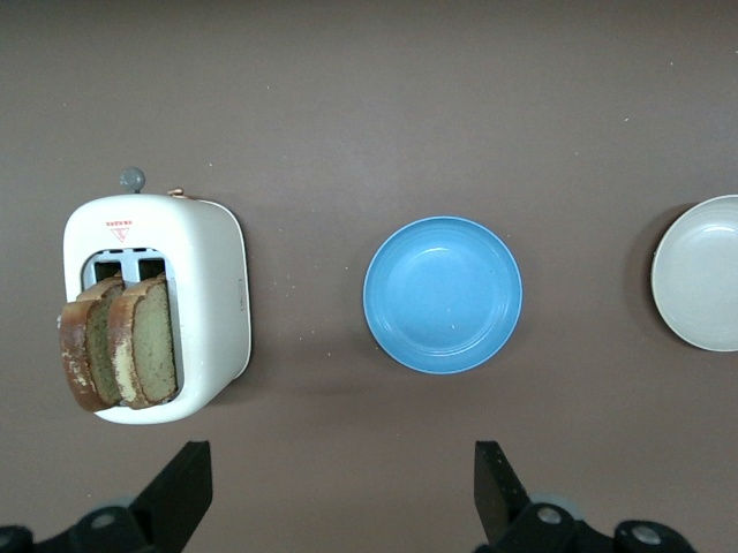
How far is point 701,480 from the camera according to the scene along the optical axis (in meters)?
0.606

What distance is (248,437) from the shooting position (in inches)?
23.51

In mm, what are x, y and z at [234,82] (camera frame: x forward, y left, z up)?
(553, 172, 248)

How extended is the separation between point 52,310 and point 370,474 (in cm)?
47.3

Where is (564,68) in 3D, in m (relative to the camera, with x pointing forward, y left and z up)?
(0.555, -0.240, 0.267)

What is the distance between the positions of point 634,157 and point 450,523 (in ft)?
1.785

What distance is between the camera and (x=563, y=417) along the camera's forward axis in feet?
1.960

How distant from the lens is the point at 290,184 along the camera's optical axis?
1.858 ft

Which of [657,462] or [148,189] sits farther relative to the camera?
[657,462]

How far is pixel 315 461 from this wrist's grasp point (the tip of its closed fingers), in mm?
477

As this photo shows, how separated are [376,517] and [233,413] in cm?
24.2

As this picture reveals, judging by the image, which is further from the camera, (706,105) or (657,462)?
(657,462)

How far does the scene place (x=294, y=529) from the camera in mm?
610

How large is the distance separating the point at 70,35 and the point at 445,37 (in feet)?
1.516

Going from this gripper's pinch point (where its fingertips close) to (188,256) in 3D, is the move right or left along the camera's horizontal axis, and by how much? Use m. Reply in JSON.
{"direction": "left", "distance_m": 0.163}

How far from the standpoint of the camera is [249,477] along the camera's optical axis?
23.72 inches

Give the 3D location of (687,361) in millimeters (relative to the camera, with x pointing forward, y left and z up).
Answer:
(590, -420, -107)

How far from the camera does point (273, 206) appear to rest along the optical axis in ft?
1.866

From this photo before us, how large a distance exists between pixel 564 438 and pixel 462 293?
245 millimetres

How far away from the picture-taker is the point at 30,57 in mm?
548

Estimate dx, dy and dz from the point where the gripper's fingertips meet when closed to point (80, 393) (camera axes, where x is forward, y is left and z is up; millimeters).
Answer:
(197, 229, -29)

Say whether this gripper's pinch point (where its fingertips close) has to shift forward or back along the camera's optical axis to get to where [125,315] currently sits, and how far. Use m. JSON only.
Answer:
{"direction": "forward", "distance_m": 0.192}

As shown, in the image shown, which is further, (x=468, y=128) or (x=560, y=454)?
(x=560, y=454)

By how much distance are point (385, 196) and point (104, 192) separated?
1.178ft

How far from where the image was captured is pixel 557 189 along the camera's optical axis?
570 millimetres
